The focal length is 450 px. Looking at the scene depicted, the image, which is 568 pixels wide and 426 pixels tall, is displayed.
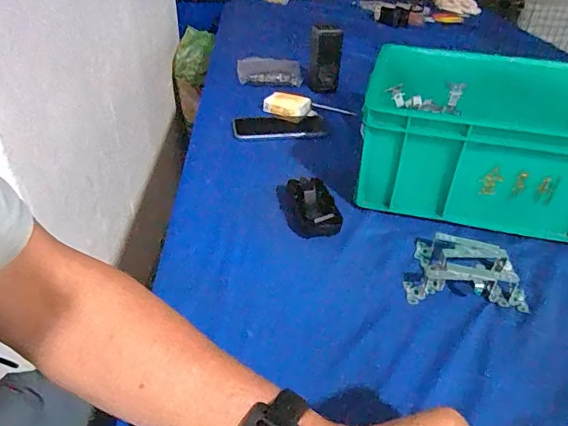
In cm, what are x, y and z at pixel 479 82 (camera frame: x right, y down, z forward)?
(33.6, -22.4, 76.5)

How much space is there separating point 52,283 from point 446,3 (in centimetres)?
179.6

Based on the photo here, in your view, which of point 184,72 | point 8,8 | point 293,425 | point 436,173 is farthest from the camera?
point 184,72

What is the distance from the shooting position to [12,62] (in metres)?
0.737

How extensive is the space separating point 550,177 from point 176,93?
53.90 inches

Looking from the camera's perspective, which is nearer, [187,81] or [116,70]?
[116,70]

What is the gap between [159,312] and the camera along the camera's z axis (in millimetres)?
332

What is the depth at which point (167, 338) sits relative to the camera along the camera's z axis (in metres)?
0.314

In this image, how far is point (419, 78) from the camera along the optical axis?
2.360 feet

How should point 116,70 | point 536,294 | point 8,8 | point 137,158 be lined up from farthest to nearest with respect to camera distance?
point 137,158 > point 116,70 > point 8,8 > point 536,294

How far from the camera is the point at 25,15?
75.3cm

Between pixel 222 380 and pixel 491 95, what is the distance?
68.8 cm

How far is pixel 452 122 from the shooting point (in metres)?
0.506

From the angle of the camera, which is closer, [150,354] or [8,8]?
[150,354]

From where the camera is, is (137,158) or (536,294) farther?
(137,158)

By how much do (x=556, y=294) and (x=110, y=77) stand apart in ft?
3.391

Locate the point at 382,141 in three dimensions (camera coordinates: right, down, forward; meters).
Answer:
(0.121, -0.089, 0.551)

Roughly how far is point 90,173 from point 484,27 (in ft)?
4.531

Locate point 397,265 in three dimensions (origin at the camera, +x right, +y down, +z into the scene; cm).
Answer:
(13.4, 6.2, 52.7)

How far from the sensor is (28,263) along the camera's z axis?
0.303 meters

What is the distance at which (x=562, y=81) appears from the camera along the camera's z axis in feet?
2.354

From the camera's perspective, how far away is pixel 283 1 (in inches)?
67.47

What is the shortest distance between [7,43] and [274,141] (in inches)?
18.02
